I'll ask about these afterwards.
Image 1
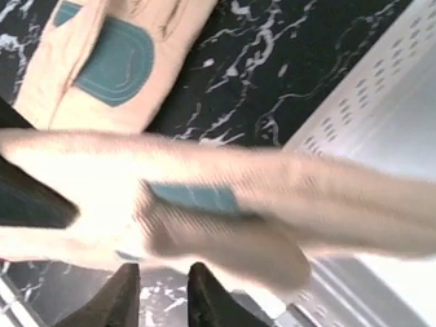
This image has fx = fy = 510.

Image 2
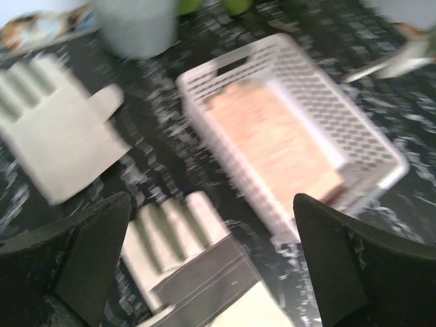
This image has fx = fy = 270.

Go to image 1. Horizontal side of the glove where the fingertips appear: right
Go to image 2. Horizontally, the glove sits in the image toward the left.
